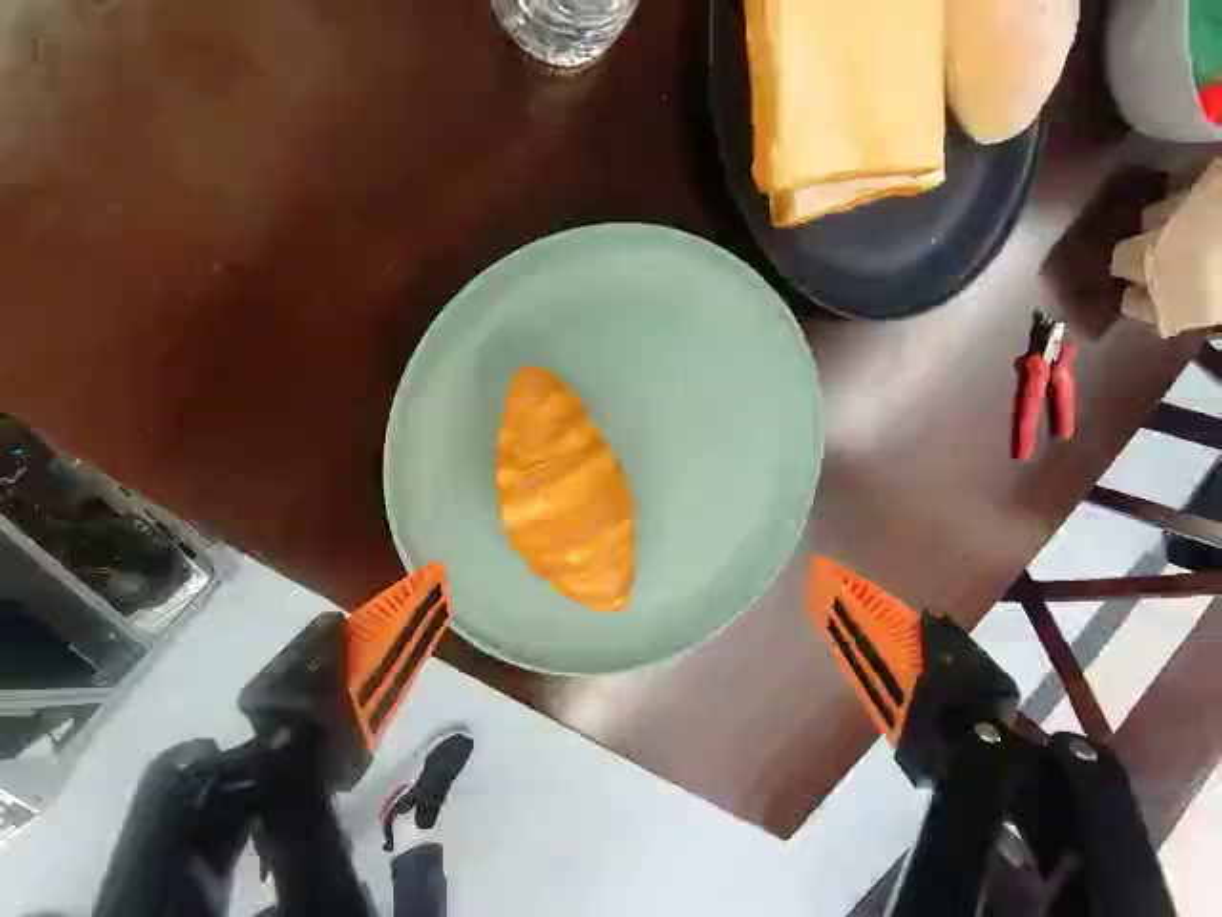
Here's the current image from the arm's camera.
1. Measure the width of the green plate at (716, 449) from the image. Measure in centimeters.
25.2 cm.
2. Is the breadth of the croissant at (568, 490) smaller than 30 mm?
No.
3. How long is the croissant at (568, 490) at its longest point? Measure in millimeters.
110 mm.
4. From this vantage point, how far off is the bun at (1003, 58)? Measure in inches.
9.0 in.
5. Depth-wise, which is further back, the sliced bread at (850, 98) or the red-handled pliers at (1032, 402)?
The red-handled pliers.
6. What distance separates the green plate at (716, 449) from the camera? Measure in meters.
0.283 m.
